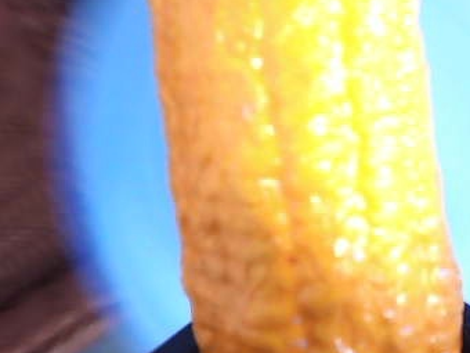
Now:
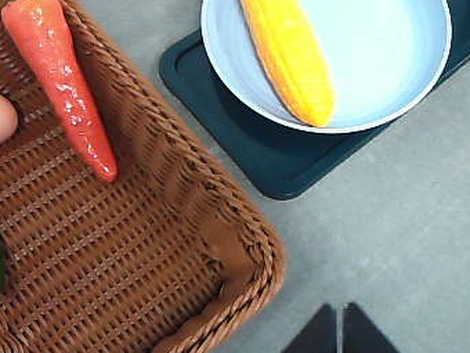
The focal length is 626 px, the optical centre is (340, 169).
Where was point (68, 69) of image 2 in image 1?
out of view
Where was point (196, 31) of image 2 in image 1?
out of view
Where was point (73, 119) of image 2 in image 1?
out of view
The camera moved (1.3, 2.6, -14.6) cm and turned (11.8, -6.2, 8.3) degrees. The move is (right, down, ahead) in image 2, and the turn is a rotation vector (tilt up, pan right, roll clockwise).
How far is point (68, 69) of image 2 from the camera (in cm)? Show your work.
Match in image 1: out of view, so can't triangulate
Depth ≈ 44.3 cm
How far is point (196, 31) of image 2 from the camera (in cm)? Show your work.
Match in image 1: out of view, so can't triangulate
Depth ≈ 53.5 cm
